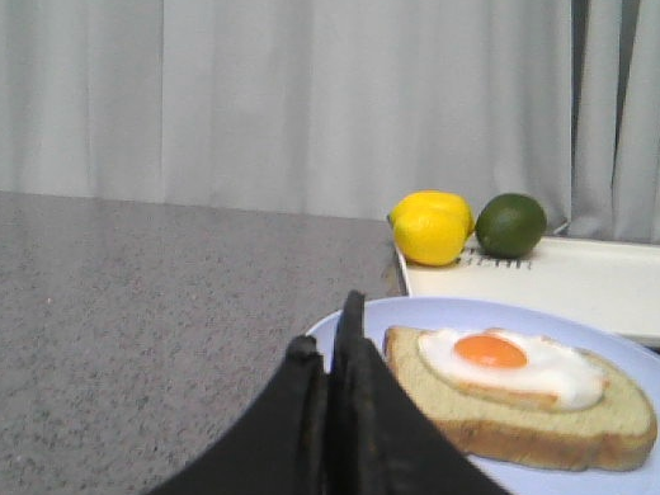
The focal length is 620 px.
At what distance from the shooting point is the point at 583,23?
0.726m

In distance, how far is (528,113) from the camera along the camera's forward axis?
75.5 cm

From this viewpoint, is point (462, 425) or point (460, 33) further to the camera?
point (460, 33)

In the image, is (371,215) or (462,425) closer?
(462,425)

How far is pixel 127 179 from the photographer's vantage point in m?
0.789

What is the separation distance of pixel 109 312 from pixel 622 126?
636 mm

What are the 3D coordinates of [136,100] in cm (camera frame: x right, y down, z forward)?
(-23.3, -17.7, 75.5)

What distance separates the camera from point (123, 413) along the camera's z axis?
0.336 m

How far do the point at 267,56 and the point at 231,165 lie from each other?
0.459ft

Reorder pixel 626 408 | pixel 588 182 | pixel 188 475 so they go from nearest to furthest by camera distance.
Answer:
pixel 188 475 < pixel 626 408 < pixel 588 182

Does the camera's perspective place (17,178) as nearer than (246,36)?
No

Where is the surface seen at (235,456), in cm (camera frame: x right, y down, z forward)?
(-1.1, 2.4, 7.2)

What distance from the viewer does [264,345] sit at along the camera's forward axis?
42.5 cm

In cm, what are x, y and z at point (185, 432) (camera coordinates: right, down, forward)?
(-7.4, 9.5, 32.3)

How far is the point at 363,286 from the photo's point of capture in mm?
554

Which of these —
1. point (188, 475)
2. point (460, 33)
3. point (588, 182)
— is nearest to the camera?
point (188, 475)

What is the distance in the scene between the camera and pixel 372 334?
1.338 feet

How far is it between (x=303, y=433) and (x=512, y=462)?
25.6 centimetres

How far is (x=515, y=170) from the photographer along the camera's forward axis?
30.89 inches

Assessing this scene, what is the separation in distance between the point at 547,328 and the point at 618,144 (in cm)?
44.9

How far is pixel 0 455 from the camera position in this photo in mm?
294

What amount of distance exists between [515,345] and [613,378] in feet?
0.192

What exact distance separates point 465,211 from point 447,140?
164 millimetres
